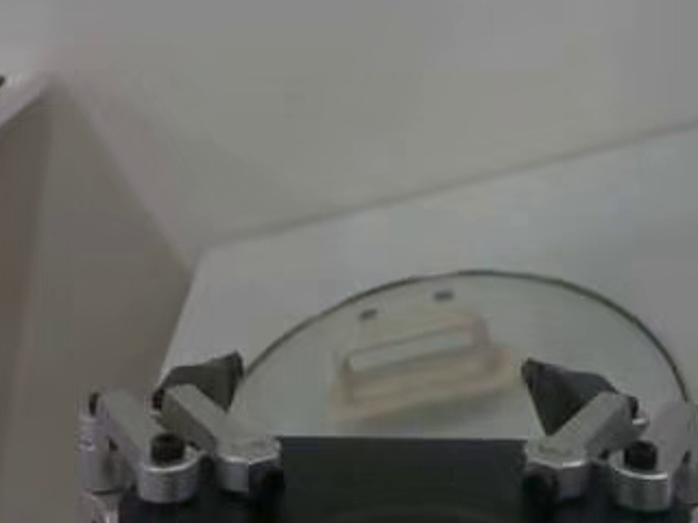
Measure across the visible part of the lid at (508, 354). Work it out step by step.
Physical size ~ 25.7 cm
Edges: (268, 350), (671, 358)
Size in pixels = sqrt((671 - 268)**2 + (358 - 350)**2) = 403 px
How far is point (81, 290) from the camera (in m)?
0.695
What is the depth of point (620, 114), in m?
0.632
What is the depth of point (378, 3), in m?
0.586
